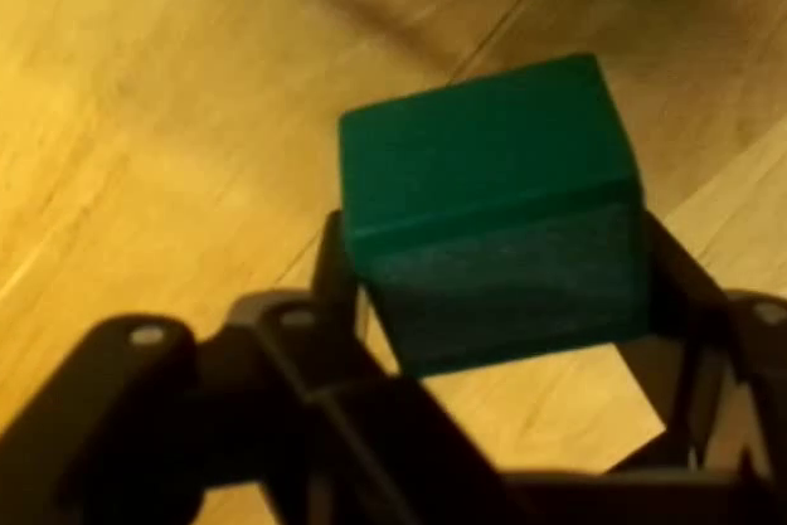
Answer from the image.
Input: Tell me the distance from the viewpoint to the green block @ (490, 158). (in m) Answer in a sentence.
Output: The distance from the camera to the green block @ (490, 158) is 0.144m.
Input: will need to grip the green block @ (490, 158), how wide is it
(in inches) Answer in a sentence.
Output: The breadth of the green block @ (490, 158) is about 1.7in.
